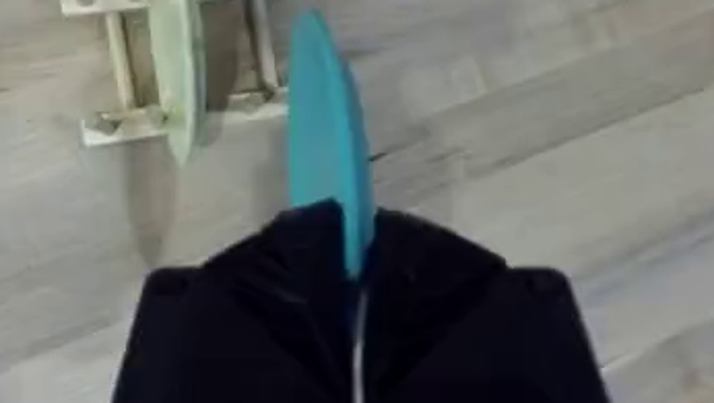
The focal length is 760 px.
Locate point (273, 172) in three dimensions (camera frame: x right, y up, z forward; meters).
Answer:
(-0.047, 0.017, 0.427)

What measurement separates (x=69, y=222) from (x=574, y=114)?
0.301 metres

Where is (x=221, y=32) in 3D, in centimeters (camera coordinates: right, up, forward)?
(-7.5, 9.4, 41.5)

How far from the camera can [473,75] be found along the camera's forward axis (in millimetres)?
449

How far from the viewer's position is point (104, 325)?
412 mm

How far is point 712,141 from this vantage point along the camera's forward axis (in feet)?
1.593

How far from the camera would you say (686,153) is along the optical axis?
0.482 metres

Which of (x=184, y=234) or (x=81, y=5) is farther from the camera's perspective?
(x=184, y=234)

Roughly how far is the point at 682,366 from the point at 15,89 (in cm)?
43.1

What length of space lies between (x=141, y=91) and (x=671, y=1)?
0.330m

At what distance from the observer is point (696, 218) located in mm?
486

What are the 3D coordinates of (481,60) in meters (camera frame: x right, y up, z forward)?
(0.074, 0.084, 0.449)

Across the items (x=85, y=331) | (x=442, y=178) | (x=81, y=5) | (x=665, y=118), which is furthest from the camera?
(x=665, y=118)

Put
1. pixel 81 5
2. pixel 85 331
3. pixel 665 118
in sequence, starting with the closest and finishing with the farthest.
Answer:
pixel 81 5
pixel 85 331
pixel 665 118

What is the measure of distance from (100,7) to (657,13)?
1.096ft

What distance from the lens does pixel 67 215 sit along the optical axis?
404 mm

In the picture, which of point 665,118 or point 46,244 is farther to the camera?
point 665,118

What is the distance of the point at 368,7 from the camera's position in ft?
1.420

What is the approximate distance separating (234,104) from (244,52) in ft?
0.103

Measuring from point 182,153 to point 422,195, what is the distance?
15.8 centimetres

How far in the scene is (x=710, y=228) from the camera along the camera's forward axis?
0.488 meters

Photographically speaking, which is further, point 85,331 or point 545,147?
point 545,147

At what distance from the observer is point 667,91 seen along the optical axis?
18.77 inches
